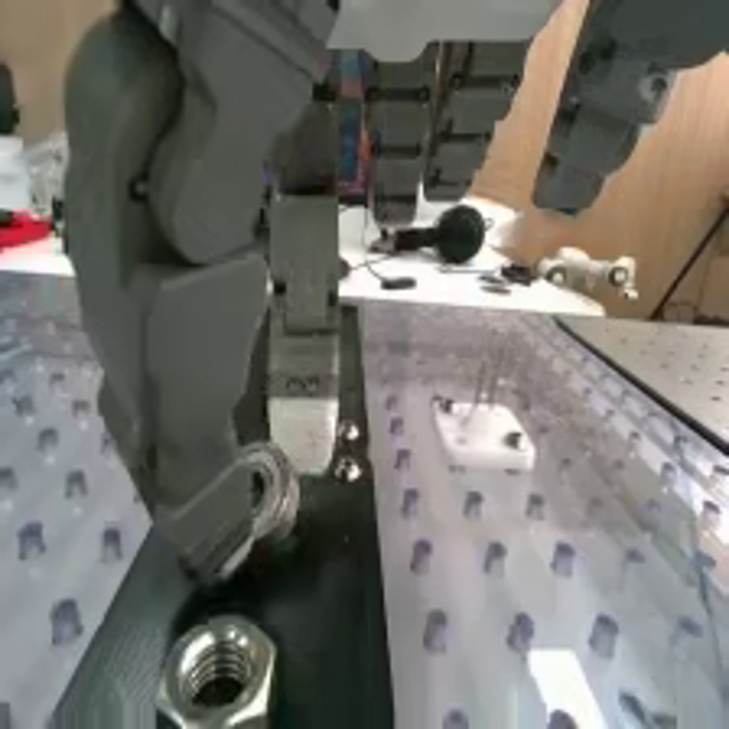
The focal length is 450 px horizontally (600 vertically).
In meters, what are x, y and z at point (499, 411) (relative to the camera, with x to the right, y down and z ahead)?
(0.064, 0.018, 0.218)

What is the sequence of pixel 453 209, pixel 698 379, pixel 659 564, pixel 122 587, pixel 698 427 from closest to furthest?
pixel 122 587, pixel 659 564, pixel 698 427, pixel 698 379, pixel 453 209

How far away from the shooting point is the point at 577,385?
0.27 m

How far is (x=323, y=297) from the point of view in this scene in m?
0.15

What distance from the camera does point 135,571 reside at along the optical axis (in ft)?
0.39

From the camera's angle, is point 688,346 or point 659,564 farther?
point 688,346

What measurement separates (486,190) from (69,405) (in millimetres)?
2427

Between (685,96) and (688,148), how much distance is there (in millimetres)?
211

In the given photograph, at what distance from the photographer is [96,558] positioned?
131 mm

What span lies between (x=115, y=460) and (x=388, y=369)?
0.493 ft

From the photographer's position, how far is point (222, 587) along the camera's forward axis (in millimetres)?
116

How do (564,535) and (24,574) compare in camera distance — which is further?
(564,535)

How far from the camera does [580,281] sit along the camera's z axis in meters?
2.41

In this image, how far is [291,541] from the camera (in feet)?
0.43

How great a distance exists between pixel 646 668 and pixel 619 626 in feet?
0.04

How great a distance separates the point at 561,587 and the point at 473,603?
3.0cm

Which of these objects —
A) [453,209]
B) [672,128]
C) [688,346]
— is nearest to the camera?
[688,346]

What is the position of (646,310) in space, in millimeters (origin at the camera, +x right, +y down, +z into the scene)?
(1681, -238, 2688)

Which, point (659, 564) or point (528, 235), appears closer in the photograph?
point (659, 564)

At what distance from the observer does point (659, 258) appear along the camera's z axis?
261.6 centimetres

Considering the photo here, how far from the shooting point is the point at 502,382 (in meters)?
0.27

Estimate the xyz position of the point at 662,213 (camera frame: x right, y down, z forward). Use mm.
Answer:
(1691, -651, 2550)

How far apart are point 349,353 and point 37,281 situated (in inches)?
11.19
